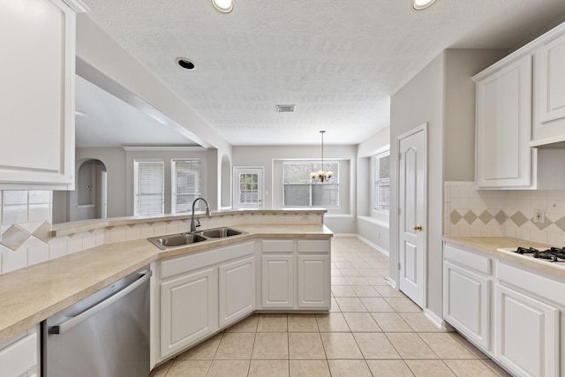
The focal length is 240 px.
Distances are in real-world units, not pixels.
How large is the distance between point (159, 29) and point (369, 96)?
2.69 metres

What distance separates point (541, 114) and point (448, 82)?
81cm

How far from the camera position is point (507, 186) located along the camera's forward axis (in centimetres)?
197

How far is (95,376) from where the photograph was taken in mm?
1214

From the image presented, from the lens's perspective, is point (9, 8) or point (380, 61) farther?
point (380, 61)

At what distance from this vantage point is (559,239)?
1.89m

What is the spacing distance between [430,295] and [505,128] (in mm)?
1717

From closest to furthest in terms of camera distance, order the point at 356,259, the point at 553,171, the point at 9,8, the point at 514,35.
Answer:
the point at 9,8, the point at 553,171, the point at 514,35, the point at 356,259

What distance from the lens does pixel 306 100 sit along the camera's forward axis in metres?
3.58

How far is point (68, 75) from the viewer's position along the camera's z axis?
1248 millimetres

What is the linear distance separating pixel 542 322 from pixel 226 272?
2.22 m

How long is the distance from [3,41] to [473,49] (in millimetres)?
3350

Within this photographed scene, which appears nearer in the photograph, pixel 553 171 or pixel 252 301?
pixel 553 171

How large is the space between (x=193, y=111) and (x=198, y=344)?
11.1 ft

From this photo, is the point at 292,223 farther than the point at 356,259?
No

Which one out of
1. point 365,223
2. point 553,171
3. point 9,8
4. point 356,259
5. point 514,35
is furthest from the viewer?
point 365,223

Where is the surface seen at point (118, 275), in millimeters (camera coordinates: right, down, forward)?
(-921, 487, 1356)

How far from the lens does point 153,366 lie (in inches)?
68.9

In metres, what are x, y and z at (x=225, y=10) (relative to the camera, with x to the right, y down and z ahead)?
(-0.42, -1.31, 1.77)

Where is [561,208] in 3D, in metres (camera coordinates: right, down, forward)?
(2.20, 0.16, 1.90)

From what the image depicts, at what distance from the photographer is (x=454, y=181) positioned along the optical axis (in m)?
2.31

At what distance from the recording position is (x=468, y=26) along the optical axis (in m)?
1.99

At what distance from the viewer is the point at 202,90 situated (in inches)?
127
